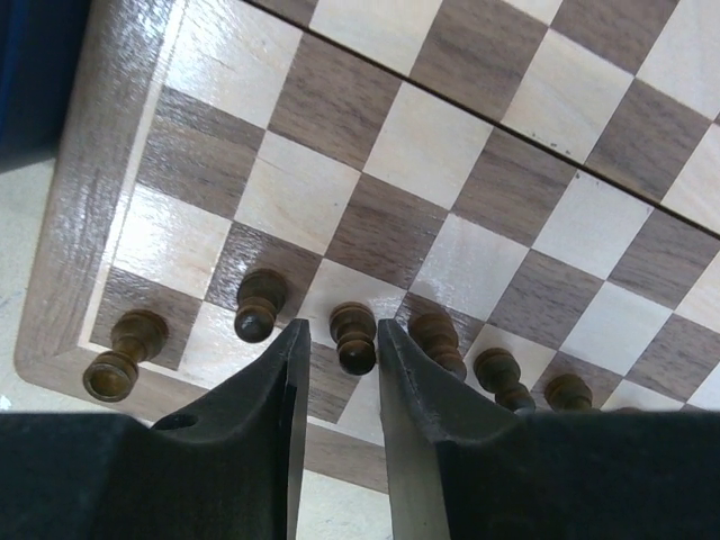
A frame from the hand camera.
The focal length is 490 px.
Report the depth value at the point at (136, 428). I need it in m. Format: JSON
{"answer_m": 0.036}
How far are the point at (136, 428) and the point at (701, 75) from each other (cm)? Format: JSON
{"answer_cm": 17.6}
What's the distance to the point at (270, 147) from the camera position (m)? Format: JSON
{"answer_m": 0.144}
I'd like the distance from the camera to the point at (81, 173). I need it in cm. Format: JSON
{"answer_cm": 14.3}
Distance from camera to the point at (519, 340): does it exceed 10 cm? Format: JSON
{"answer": true}
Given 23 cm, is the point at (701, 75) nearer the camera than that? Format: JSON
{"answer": true}
